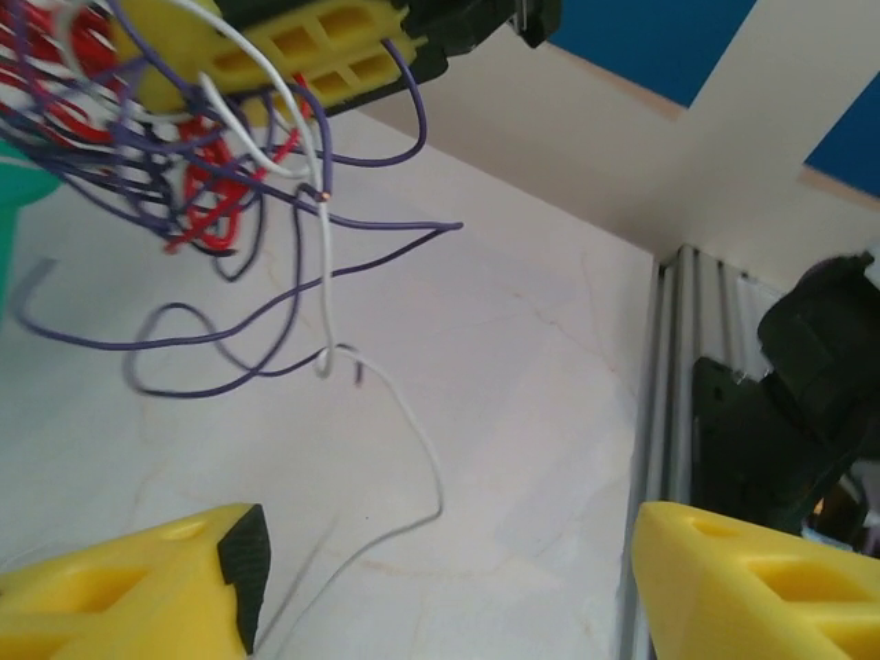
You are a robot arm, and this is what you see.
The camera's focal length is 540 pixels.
The distance from the fingertips to the teal basket at x=25, y=184 is 210 mm.
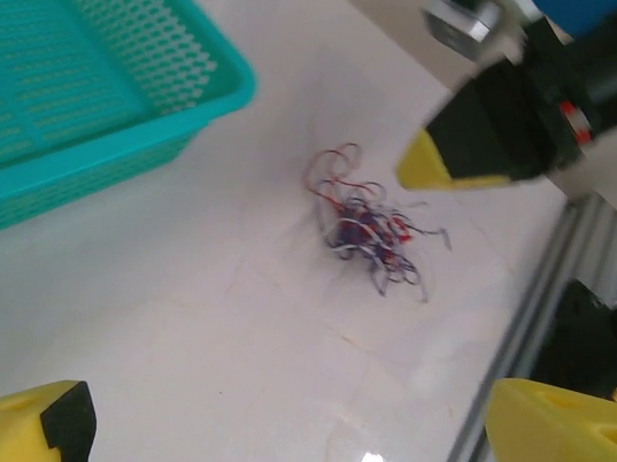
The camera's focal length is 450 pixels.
The distance from the fingertips to the teal basket at x=68, y=75 is 400 mm.
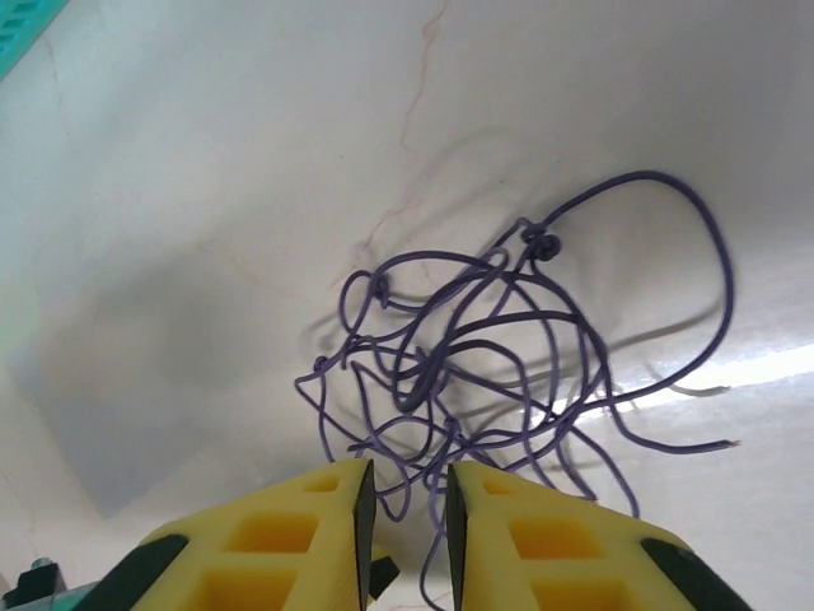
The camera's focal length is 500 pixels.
The distance from the fingertips to the teal plastic lattice basket at x=29, y=24 is 206 mm.
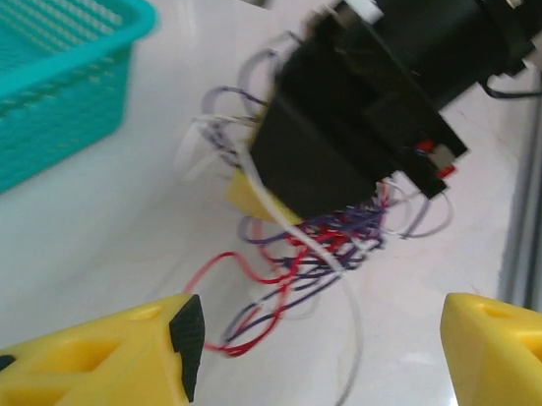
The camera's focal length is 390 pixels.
The distance from the fingertips to the teal basket at x=71, y=25 is 355 mm.
